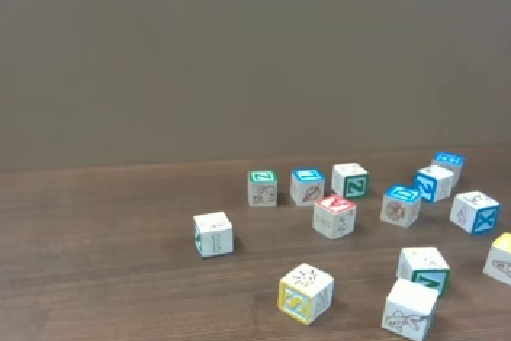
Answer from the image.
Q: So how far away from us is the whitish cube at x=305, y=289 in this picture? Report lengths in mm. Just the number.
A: 348
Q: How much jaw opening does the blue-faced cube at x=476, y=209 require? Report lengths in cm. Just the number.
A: 4.7
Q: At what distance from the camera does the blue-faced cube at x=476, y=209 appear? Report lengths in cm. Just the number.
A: 44.8
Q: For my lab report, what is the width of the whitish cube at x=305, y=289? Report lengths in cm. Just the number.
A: 4.2
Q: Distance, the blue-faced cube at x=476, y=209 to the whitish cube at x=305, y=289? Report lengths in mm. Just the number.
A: 214
